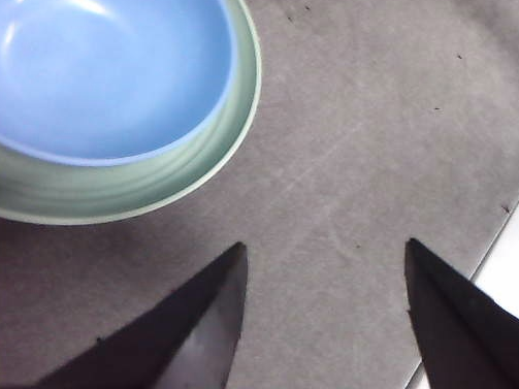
Could you tell me how far to the left or right the bowl located at x=94, y=38 is from the fingers? (in inches) Use a full sentence. The off-center distance of the bowl located at x=94, y=38 from the gripper centerline is 5.4 inches left.
As viewed from the wrist camera, by how much is the bowl located at x=94, y=38 above or below the gripper's line? (in inches) Use a full sentence. In the end effector frame, the vertical misalignment between the approach axis and the bowl located at x=94, y=38 is 1.2 inches up.
